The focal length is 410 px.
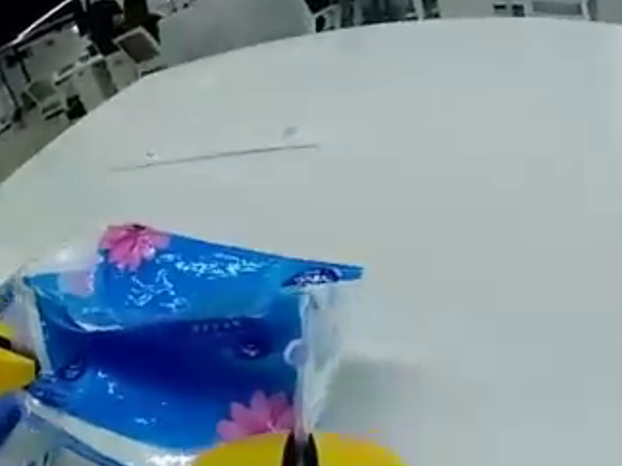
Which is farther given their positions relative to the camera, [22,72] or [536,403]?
[22,72]

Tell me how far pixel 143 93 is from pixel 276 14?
1.377ft

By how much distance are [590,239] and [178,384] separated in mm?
236

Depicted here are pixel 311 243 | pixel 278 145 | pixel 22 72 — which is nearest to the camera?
pixel 311 243

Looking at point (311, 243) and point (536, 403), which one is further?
point (311, 243)

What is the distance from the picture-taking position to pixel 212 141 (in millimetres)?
458

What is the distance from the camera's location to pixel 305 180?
334 millimetres

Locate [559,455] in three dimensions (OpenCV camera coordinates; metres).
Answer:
(0.101, 0.087, 0.122)

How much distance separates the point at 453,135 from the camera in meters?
0.337

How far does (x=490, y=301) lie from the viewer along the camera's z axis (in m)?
0.194

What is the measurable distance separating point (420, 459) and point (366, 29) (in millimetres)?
847

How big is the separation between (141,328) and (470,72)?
0.479m

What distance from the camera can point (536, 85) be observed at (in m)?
0.393

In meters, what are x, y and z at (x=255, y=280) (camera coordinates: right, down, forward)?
(-0.021, 0.018, 0.154)

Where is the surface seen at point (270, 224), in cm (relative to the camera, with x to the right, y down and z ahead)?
(-2.9, -0.6, 29.6)

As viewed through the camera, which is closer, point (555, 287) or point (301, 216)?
point (555, 287)

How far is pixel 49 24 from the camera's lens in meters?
4.207

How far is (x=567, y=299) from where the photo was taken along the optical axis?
0.590ft

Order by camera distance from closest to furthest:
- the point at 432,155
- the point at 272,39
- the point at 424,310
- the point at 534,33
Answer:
the point at 424,310, the point at 432,155, the point at 534,33, the point at 272,39

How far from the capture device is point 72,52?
4.554 metres

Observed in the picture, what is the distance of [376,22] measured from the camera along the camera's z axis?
8.044 feet

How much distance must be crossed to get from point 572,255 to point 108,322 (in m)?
0.242

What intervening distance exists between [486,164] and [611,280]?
139 mm
